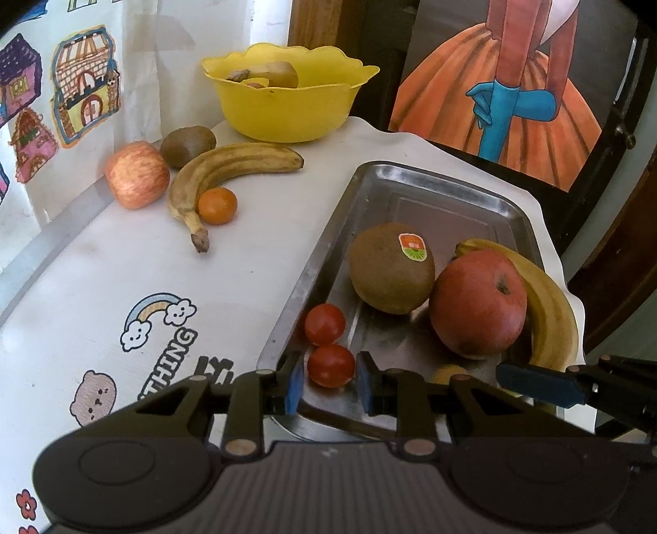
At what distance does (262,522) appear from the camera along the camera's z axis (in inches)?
1.50

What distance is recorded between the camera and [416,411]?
74 mm

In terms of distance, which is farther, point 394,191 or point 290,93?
point 394,191

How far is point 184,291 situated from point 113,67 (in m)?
0.24

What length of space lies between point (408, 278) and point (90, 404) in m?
0.21

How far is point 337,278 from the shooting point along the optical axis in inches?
8.83

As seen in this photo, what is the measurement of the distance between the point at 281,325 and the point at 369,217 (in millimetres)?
148

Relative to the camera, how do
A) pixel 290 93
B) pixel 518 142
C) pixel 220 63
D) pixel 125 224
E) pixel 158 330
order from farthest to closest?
pixel 518 142 > pixel 220 63 > pixel 290 93 > pixel 125 224 > pixel 158 330

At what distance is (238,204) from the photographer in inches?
10.48

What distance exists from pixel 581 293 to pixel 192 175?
1045 mm

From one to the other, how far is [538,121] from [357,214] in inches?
26.76

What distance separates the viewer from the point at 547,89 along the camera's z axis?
0.48 meters

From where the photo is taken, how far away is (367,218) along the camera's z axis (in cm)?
27.6

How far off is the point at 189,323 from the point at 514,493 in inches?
7.56

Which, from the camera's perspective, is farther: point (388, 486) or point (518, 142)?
point (518, 142)

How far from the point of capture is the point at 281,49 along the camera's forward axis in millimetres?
362

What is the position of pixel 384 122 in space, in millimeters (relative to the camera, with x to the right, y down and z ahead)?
(132, -395, 656)

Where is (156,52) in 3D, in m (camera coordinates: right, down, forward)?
(-0.189, -0.254, 0.216)

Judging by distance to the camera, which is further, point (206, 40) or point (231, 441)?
point (206, 40)

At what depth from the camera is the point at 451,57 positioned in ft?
1.63

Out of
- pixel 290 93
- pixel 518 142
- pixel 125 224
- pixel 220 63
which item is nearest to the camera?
pixel 125 224

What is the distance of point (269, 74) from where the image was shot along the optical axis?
0.26 m

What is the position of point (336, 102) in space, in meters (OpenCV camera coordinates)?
(0.006, -0.203, 0.296)
